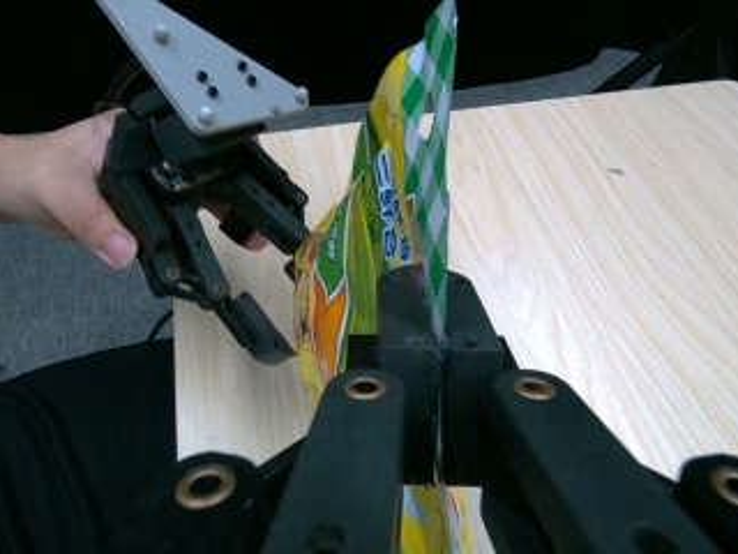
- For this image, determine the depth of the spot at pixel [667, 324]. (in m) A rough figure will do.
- 0.35 m
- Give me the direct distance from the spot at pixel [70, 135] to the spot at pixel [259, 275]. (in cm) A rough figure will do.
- 15 cm
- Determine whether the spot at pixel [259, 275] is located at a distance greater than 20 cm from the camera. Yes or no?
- yes
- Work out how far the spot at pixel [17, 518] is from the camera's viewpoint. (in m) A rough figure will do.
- 0.33 m
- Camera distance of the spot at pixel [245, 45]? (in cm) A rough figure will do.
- 115 cm
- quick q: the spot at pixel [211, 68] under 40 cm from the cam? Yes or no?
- yes
